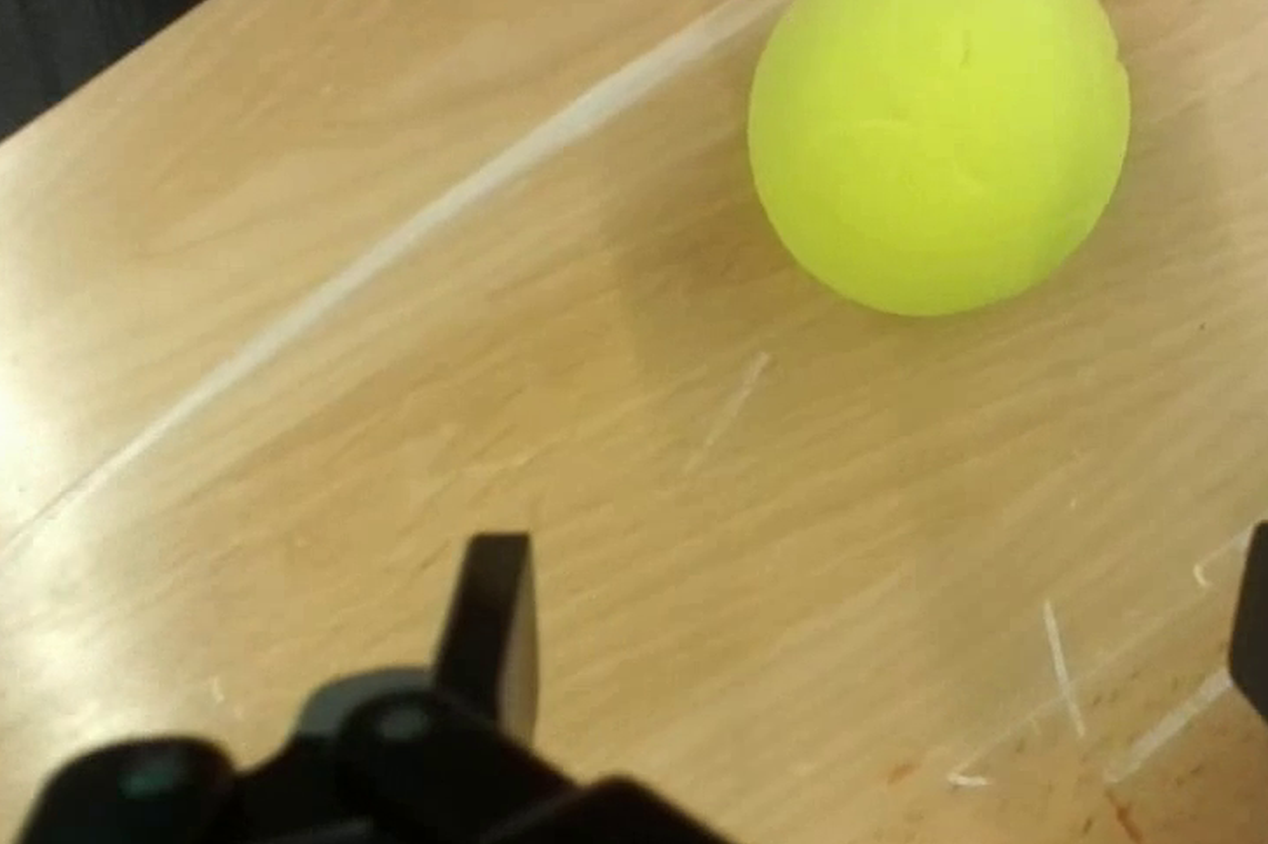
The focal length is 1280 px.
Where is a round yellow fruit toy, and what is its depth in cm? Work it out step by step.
Pixel: (937, 117)
Edges: (752, 181), (1118, 59)
Size in pixels = √((1118 − 752)² + (181 − 59)²) = 386 px
Physical size ≈ 6.0 cm
Depth = focal length × physical size ÷ size in pixels = 1280 × 6.0 ÷ 386 = 19.9 cm
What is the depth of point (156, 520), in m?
0.25
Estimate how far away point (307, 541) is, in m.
0.25
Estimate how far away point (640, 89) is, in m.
0.24
